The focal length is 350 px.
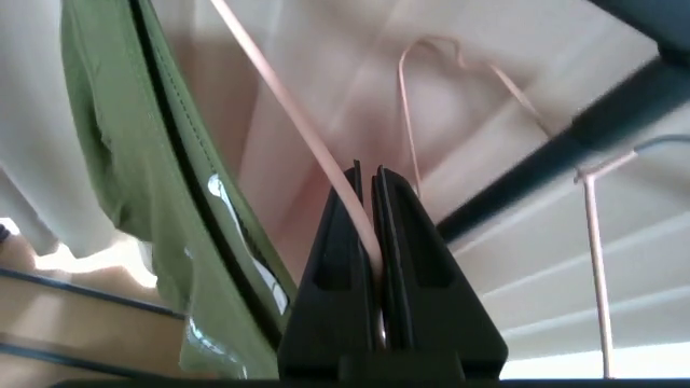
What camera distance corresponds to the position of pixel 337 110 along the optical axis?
417 mm

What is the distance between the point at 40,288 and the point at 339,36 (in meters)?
0.986

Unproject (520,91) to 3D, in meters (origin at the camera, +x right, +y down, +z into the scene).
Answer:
(0.180, -0.104, 0.352)

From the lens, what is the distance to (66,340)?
83.3 centimetres

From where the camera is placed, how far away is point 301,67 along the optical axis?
373 mm

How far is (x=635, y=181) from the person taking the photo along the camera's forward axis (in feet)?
1.509

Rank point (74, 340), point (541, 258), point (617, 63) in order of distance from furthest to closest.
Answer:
point (74, 340)
point (541, 258)
point (617, 63)

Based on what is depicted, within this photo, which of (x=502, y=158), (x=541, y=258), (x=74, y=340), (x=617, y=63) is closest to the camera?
(x=617, y=63)

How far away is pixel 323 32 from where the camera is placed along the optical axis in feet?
1.097

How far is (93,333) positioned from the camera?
0.857 metres

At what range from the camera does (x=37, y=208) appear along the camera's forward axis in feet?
2.332

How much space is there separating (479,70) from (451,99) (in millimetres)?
44

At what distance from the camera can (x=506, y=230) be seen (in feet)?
1.956

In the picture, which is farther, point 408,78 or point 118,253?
point 118,253

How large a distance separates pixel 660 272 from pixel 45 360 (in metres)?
1.283

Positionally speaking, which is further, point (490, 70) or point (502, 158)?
point (502, 158)

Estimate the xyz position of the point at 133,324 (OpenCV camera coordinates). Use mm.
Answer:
(-539, 339, 894)

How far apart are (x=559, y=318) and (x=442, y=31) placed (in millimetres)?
816

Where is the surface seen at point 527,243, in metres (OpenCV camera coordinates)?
(0.328, 0.087, 0.616)

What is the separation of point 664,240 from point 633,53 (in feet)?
1.302

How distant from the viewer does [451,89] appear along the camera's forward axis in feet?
1.201

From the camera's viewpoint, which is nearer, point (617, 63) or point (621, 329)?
point (617, 63)

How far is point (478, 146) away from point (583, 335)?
75.7 centimetres
